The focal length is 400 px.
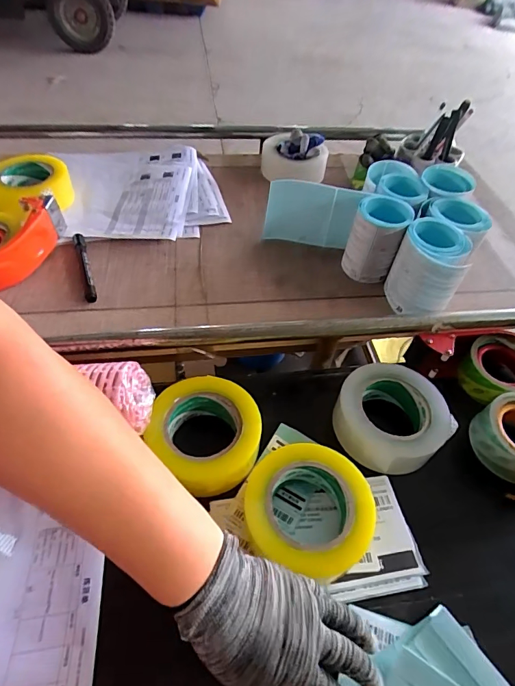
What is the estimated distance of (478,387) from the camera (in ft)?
1.717

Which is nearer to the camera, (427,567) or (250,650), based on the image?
(250,650)

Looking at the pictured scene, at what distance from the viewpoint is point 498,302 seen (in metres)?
0.620

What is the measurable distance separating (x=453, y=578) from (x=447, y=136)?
66.8cm

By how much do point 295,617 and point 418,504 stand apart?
0.229 meters

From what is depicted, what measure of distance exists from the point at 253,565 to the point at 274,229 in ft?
1.636

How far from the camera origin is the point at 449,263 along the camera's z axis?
51.3 cm

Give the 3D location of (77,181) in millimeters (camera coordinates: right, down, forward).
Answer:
(-330, -296, 742)

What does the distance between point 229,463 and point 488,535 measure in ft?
0.948

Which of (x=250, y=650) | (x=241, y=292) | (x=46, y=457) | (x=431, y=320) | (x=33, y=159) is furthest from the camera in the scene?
(x=33, y=159)

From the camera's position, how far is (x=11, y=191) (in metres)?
0.641

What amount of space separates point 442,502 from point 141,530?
0.362 m

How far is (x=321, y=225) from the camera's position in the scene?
0.637 metres

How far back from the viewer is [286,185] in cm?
59.6

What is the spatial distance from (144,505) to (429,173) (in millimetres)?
605

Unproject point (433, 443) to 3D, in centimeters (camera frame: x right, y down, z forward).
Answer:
(18.8, 10.7, 43.2)

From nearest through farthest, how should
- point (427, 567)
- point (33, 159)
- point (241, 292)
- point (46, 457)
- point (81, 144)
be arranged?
point (46, 457)
point (427, 567)
point (241, 292)
point (33, 159)
point (81, 144)

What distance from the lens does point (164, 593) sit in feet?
0.906

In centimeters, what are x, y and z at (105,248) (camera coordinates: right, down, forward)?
(-23.5, -14.5, 62.4)

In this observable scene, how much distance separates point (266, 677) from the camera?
274 mm

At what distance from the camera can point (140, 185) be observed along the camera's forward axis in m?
0.730

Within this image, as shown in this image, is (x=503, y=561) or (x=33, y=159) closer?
(x=503, y=561)
